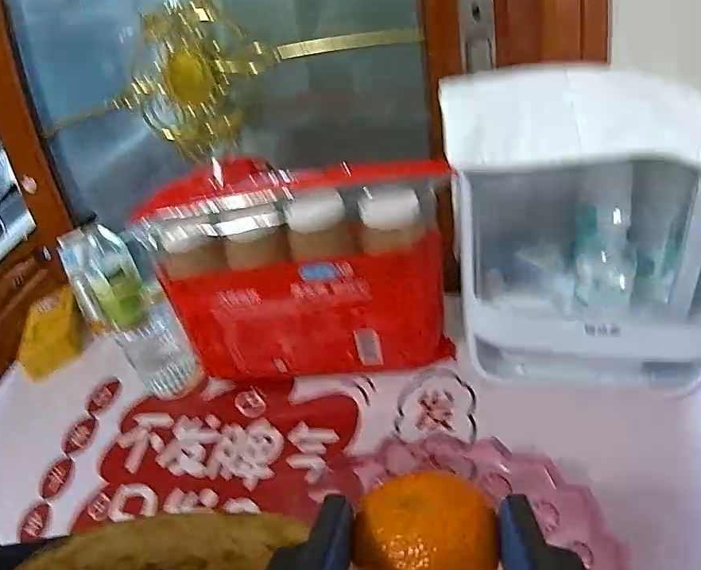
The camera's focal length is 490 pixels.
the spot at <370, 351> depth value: 50 cm
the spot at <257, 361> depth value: 52 cm
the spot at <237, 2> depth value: 51 cm
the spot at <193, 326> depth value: 51 cm
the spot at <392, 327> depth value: 48 cm
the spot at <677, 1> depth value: 35 cm
